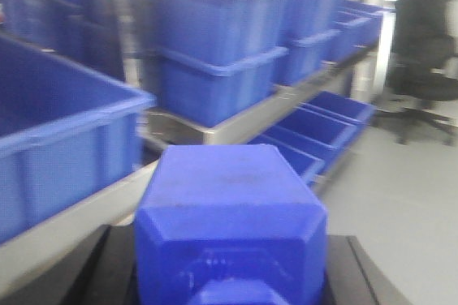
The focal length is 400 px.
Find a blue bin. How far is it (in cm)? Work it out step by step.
Position in the image: (230, 223)
Edge pixels: (137, 264), (323, 264)
Apparent size = 323 − 137 = 186 px
Actual size ≈ 4.1 cm
Depth = focal length × actual size / apparent size = 400 × 4.1 / 186 = 8.8 cm
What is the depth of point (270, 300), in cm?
8.2
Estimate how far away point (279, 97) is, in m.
1.34
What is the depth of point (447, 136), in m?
3.11
